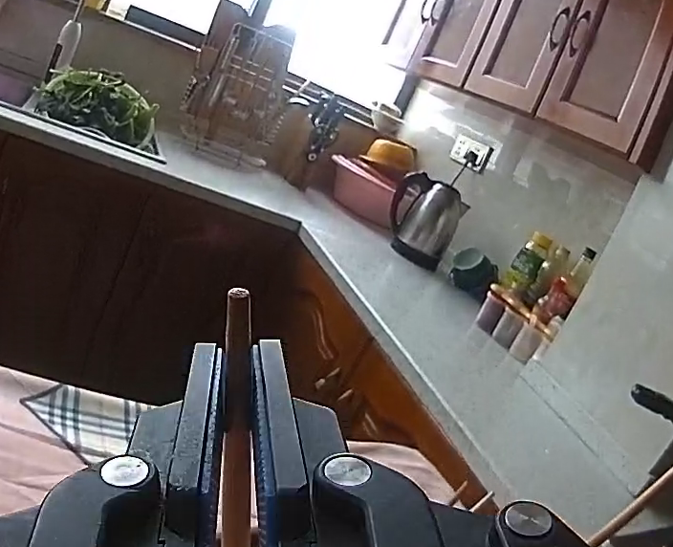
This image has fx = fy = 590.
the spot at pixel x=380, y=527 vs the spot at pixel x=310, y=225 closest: the spot at pixel x=380, y=527
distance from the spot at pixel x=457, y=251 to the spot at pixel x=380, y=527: 166 cm
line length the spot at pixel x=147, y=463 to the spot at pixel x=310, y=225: 136 cm
